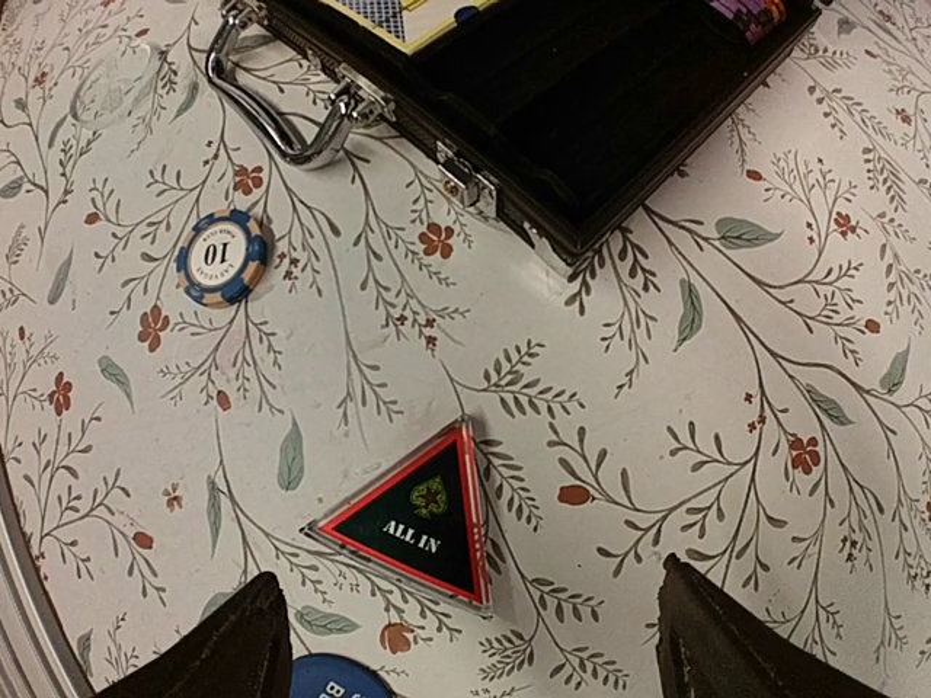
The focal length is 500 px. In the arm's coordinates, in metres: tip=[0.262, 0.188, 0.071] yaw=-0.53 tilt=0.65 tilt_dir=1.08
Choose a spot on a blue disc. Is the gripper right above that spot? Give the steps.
Blue disc: at (317, 675)
Where the gripper would land: (479, 545)
Offset right in the picture ≈ -0.059 m
Offset up in the picture ≈ -0.053 m
Picture right, in the arm's axes = (cos(yaw), sin(yaw)) = (cos(-0.53), sin(-0.53)) = (0.863, -0.506)
Picture up, in the arm's axes = (-sin(yaw), cos(yaw)) = (0.506, 0.863)
Move = offset right × picture right + offset up × picture up = -0.059 × (0.863, -0.506) + (-0.053) × (0.506, 0.863) = (-0.078, -0.016) m
Goal = tip + move = (0.262, 0.188) + (-0.078, -0.016) = (0.184, 0.172) m
Distance to move = √((-0.078)² + (-0.016)²) = 0.080 m
Lined up (within 0.02 m)? 0.080 ≥ 0.02, so no
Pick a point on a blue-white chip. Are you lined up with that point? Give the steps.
Blue-white chip: at (224, 253)
Where the gripper would land: (479, 545)
Offset right in the picture ≈ -0.096 m
Offset up in the picture ≈ 0.105 m
Picture right, in the arm's axes = (cos(yaw), sin(yaw)) = (cos(-0.53), sin(-0.53)) = (0.863, -0.506)
Picture up, in the arm's axes = (-sin(yaw), cos(yaw)) = (0.506, 0.863)
Move = offset right × picture right + offset up × picture up = -0.096 × (0.863, -0.506) + 0.105 × (0.506, 0.863) = (-0.030, 0.139) m
Goal = tip + move = (0.262, 0.188) + (-0.030, 0.139) = (0.232, 0.327) m
Distance to move = √((-0.030)² + 0.139²) = 0.142 m
Lined up (within 0.02 m)? 0.142 ≥ 0.02, so no
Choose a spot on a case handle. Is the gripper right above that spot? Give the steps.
Case handle: at (354, 108)
Where the gripper would land: (479, 545)
Offset right in the picture ≈ -0.041 m
Offset up in the picture ≈ 0.152 m
Picture right, in the arm's axes = (cos(yaw), sin(yaw)) = (cos(-0.53), sin(-0.53)) = (0.863, -0.506)
Picture up, in the arm's axes = (-sin(yaw), cos(yaw)) = (0.506, 0.863)
Move = offset right × picture right + offset up × picture up = -0.041 × (0.863, -0.506) + 0.152 × (0.506, 0.863) = (0.042, 0.152) m
Goal = tip + move = (0.262, 0.188) + (0.042, 0.152) = (0.304, 0.340) m
Distance to move = √(0.042² + 0.152²) = 0.158 m
Lined up (within 0.02 m)? 0.158 ≥ 0.02, so no
